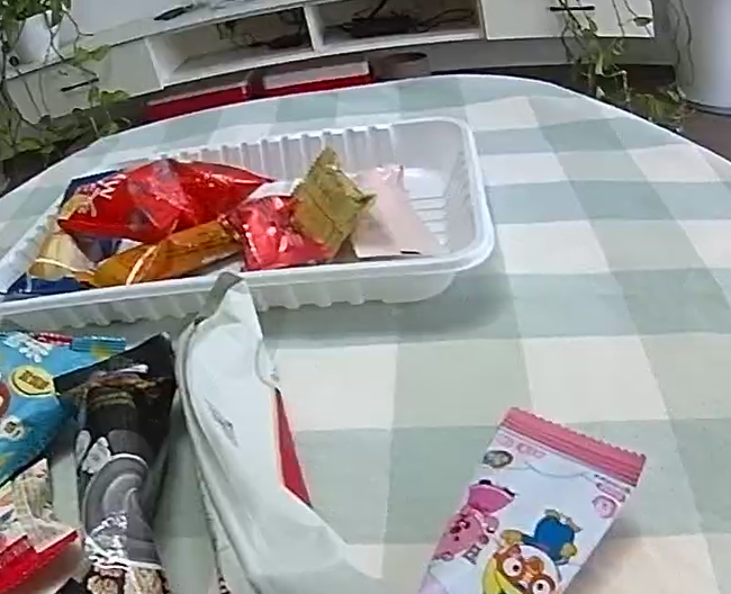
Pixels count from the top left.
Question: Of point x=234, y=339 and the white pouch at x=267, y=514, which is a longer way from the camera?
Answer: Point x=234, y=339 is the more distant one.

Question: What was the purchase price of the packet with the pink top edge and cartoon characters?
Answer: The price of that packet cannot be determined from the photograph.

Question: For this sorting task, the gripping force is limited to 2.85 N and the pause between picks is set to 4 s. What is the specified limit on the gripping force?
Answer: 2.85 N

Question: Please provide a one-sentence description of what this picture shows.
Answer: The picture shows a table covered with a checked cloth, on which a white plastic tray holds several wrapped items while other colourful packets lie nearby, with a low white cabinet and trailing plants in the background.

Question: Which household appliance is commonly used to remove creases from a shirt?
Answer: A clothes iron

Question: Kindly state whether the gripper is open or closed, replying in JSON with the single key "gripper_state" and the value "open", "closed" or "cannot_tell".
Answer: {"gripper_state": "cannot_tell"}

